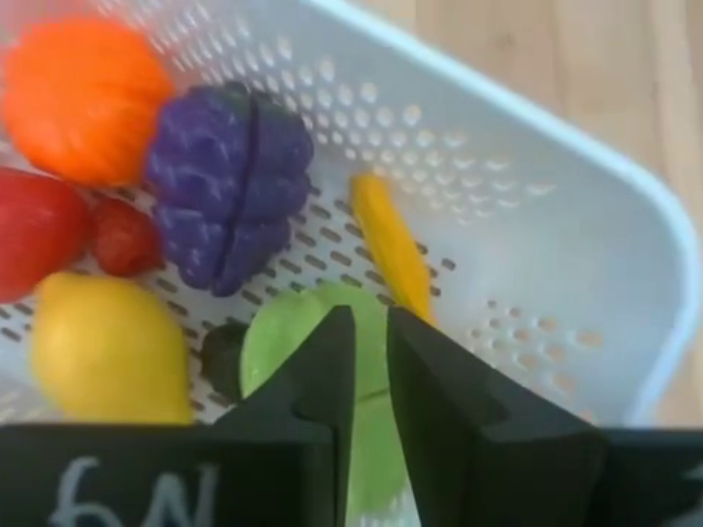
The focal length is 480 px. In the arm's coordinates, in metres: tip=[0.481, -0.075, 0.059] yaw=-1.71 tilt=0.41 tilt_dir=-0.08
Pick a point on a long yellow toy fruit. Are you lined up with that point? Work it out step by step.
Long yellow toy fruit: pixel (391, 246)
Where the gripper would land: (359, 327)
Offset right in the picture ≈ 0.012 m
Offset up in the picture ≈ 0.026 m
Picture right, in the arm's axes = (cos(yaw), sin(yaw)) = (cos(-1.71), sin(-1.71)) = (-0.139, -0.990)
Picture up, in the arm's axes = (-sin(yaw), cos(yaw)) = (0.990, -0.139)
Move = offset right · picture right + offset up · picture up = 0.012 · (-0.139, -0.990) + 0.026 · (0.990, -0.139) = (0.024, -0.015) m
Goal = tip + move = (0.481, -0.075) + (0.024, -0.015) = (0.505, -0.090) m
Distance to move = √(0.024² + (-0.015)²) = 0.028 m
Lined up (within 0.02 m)? 0.028 ≥ 0.02, so no
